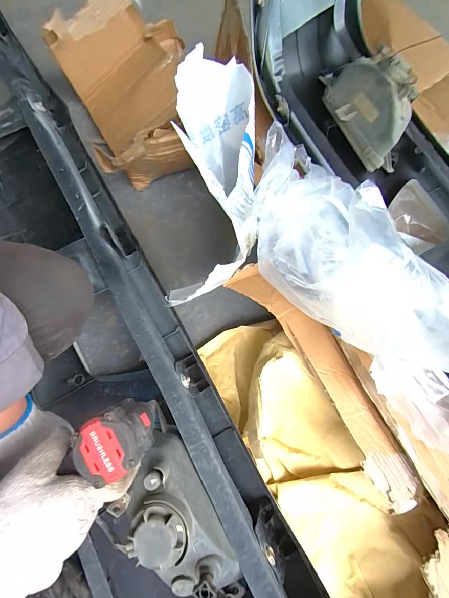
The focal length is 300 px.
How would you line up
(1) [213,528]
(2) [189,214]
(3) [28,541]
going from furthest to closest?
1. (2) [189,214]
2. (1) [213,528]
3. (3) [28,541]

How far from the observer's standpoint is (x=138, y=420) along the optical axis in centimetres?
28.3

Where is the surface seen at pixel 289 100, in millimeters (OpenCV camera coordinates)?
(134, -413, 616)

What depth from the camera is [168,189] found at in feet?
2.13

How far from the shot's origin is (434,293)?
0.29 meters

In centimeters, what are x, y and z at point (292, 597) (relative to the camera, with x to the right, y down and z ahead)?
(8.3, 36.4, 36.2)

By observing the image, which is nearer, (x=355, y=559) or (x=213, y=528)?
(x=213, y=528)

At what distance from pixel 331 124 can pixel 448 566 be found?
2.408ft

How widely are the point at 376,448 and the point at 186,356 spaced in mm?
298

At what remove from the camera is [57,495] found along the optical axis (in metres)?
0.24

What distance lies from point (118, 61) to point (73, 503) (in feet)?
2.79

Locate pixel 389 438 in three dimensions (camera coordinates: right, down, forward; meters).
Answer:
(0.231, 0.195, 0.416)

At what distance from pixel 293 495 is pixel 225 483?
114 millimetres

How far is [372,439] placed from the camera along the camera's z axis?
397 mm

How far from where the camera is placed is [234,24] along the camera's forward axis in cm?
56.1

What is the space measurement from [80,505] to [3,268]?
0.26m

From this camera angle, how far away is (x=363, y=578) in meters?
0.40

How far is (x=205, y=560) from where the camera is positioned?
0.31m

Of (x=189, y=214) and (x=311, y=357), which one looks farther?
(x=189, y=214)

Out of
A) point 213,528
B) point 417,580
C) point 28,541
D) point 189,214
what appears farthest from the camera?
point 189,214

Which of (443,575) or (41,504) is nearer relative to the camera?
(41,504)

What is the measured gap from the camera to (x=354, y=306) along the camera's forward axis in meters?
0.33

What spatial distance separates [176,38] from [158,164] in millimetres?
415
